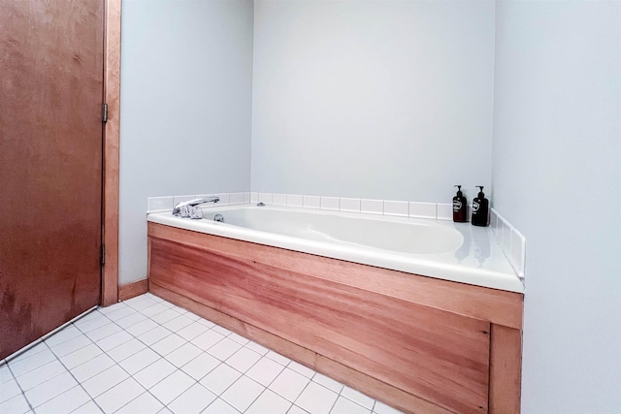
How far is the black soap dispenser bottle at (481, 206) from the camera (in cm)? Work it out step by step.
Edge pixels: (481, 185), (479, 226)
Physical span ≈ 23.0 cm
Span in pixels = sqrt((481 - 479)^2 + (226 - 185)^2) = 41 px
Focal length ≈ 250 px
Distance from the camera = focal length * physical span / span in pixels = 250 * 23.0 / 41 = 140.2 cm
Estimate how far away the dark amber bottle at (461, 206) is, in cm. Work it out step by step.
Edge pixels: (460, 184), (460, 222)
Physical span ≈ 22.4 cm
Span in pixels = 222 - 184 = 38 px
Distance from the camera = focal length * physical span / span in pixels = 250 * 22.4 / 38 = 147.4 cm
